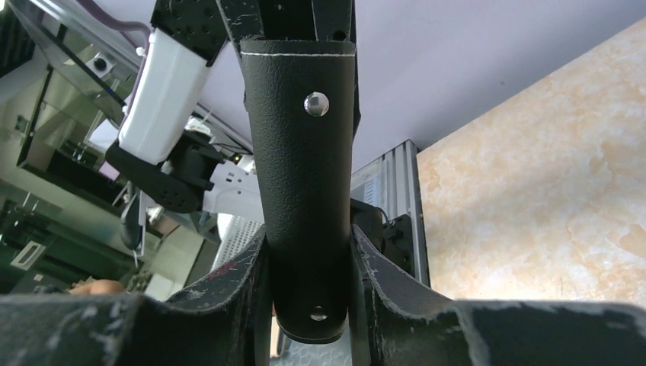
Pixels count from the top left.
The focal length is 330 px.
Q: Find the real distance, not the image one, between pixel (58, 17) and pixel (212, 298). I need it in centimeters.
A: about 81.6 centimeters
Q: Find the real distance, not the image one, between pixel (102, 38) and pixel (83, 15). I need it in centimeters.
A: about 4.9 centimeters
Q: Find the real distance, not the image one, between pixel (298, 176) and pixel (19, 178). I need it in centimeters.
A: about 549.1 centimeters
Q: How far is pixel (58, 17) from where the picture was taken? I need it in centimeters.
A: about 62.7 centimeters
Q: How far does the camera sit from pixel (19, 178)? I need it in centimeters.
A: about 407.1 centimeters
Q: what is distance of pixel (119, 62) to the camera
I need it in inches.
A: about 26.5 inches
